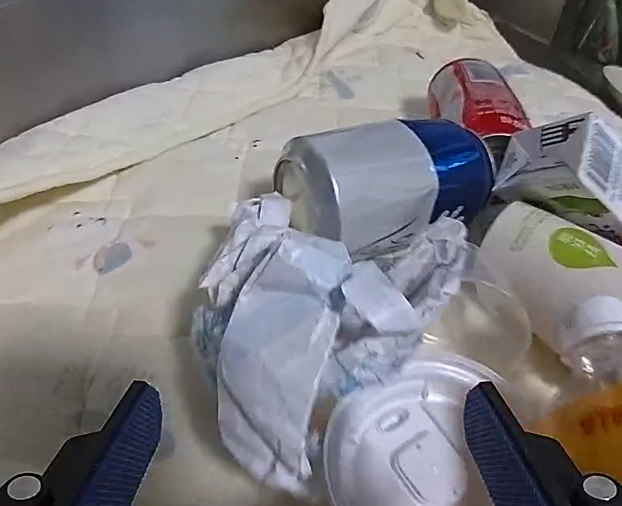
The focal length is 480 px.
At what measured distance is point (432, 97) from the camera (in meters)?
0.340

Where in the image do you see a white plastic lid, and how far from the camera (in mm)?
(412, 485), 171 mm

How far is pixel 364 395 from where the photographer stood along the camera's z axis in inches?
7.31

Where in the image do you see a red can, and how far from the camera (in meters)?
[475, 92], 0.294 meters

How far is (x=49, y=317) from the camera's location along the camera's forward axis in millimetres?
206

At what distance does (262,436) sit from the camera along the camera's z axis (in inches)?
5.37

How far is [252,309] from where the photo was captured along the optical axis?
0.473 ft

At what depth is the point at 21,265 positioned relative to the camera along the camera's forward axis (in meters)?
0.224

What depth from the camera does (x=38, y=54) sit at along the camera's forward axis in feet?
0.813

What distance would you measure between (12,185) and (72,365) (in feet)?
0.350

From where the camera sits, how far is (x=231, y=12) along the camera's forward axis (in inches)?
14.28

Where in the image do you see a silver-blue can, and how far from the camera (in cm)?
(381, 178), 21.9 cm

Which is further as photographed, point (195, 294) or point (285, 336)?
point (195, 294)

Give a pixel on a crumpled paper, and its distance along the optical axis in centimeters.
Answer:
(302, 320), 14.1 centimeters

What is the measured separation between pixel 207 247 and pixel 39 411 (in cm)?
12.1

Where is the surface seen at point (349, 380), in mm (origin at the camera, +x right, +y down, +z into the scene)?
(11, 38, 141)

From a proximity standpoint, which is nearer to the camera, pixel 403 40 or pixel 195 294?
pixel 195 294

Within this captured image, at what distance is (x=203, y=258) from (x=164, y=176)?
7.3cm

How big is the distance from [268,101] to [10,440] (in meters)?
0.289

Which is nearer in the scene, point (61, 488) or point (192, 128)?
point (61, 488)

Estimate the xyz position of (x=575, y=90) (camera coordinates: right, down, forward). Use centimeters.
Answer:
(31.1, -19.3, 48.9)
